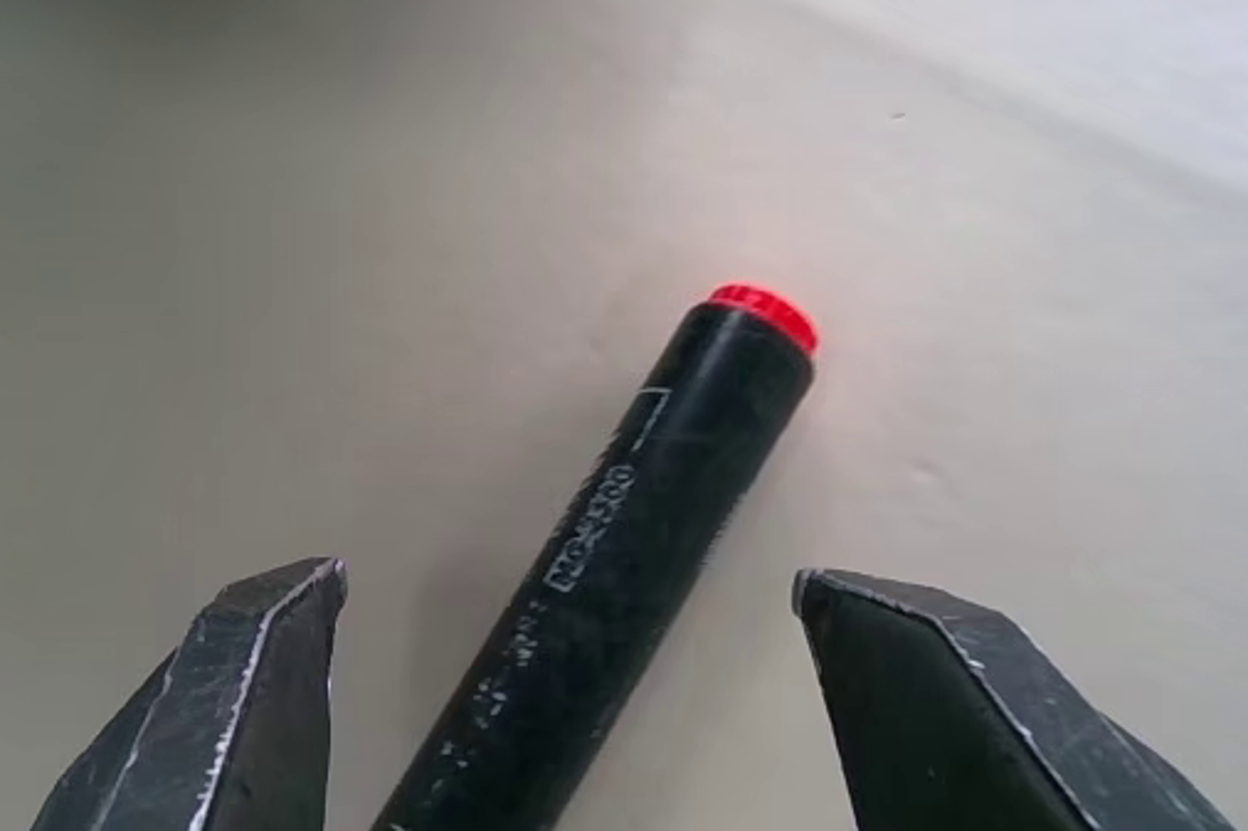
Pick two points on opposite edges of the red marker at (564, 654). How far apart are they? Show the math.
Physical span ≈ 1.8 cm
Edge pixels: (501, 616), (630, 694)
Apparent span = √((630 − 501)² + (694 − 616)²) = 151 px
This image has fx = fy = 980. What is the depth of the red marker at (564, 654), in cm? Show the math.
Distance from the camera = focal length × physical span ÷ apparent span = 980 × 1.8 ÷ 151 = 11.7 cm
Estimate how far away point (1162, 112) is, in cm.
15.5
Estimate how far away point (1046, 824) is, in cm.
6.2
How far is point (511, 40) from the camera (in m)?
0.155
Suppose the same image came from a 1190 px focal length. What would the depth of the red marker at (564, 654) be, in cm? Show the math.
Distance from the camera = focal length × physical span ÷ apparent span = 1190 × 1.8 ÷ 151 = 14.2 cm
